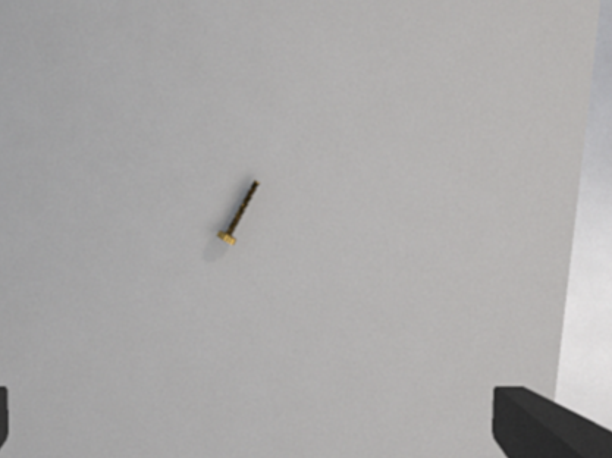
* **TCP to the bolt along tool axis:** 6.6 inches
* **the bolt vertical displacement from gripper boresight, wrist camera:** 0.9 inches up
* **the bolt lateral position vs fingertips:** 0.3 inches to the left
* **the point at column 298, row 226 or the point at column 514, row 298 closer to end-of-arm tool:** the point at column 298, row 226
